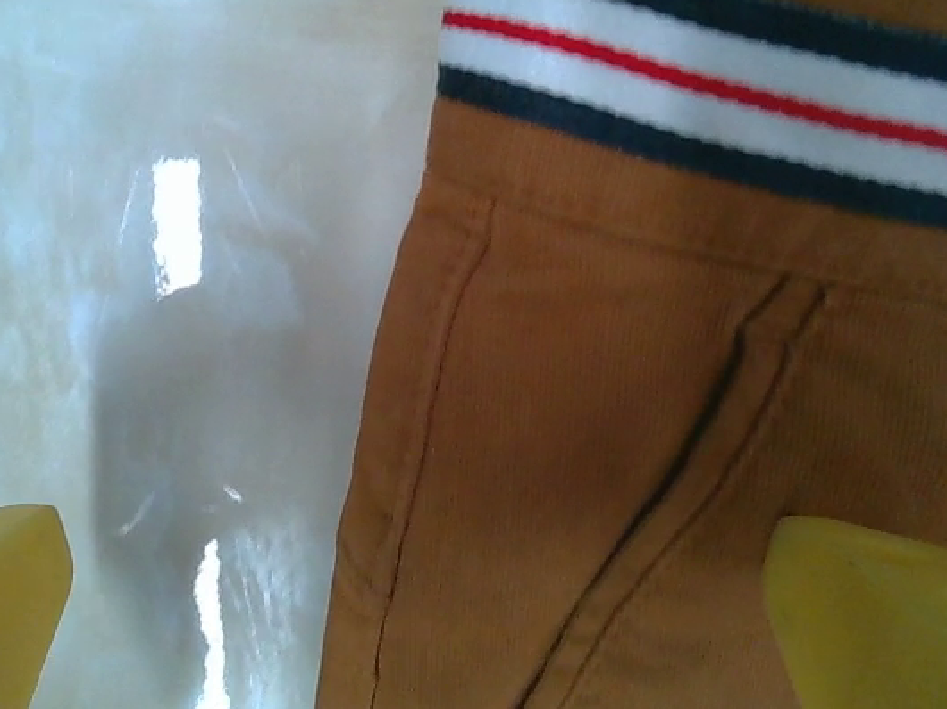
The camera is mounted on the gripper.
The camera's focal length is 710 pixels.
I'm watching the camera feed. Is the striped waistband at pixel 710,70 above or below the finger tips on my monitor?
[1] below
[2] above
[2] above
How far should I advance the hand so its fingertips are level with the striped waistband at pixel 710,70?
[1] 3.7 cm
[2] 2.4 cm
[2] 2.4 cm
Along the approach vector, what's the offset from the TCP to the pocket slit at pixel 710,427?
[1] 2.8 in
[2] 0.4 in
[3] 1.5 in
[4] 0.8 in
[2] 0.4 in
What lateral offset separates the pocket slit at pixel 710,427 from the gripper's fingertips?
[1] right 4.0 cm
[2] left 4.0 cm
[1] right 4.0 cm
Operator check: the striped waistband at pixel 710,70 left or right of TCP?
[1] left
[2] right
[2] right
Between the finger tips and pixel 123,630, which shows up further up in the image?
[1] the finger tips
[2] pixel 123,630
[1] the finger tips
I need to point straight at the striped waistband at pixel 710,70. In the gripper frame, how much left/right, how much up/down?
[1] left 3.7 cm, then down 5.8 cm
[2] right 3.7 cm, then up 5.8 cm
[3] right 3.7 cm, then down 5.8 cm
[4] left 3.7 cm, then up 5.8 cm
[2] right 3.7 cm, then up 5.8 cm
